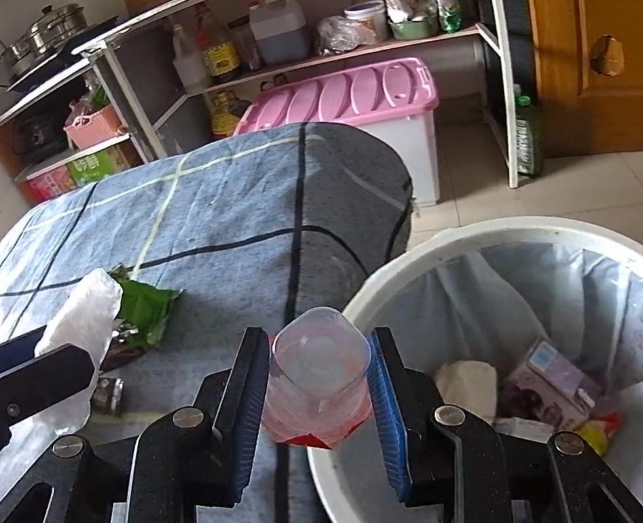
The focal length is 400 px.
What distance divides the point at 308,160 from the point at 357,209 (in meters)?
0.071

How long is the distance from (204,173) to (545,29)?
96.3cm

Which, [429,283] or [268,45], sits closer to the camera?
[429,283]

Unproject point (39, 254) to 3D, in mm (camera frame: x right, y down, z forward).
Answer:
(-384, -4, 453)

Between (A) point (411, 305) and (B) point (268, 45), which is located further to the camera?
(B) point (268, 45)

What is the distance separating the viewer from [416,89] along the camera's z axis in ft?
3.024

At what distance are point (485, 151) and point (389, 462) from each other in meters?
1.279

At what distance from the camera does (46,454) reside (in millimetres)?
61

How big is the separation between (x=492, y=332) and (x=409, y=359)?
0.076 meters

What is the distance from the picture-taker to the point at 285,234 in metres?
0.321

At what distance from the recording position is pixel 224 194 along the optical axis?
398mm

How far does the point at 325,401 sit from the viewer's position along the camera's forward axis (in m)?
0.116

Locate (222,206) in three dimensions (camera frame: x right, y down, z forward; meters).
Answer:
(-0.096, -0.054, 0.383)

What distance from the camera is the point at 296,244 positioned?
0.310 metres

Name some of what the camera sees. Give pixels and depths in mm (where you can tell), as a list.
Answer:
- clear plastic cup (317,377)
- white trash bin (448,253): 265 mm

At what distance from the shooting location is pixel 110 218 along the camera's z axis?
449mm

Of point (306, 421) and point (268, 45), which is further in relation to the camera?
point (268, 45)

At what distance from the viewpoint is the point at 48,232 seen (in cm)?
49.1
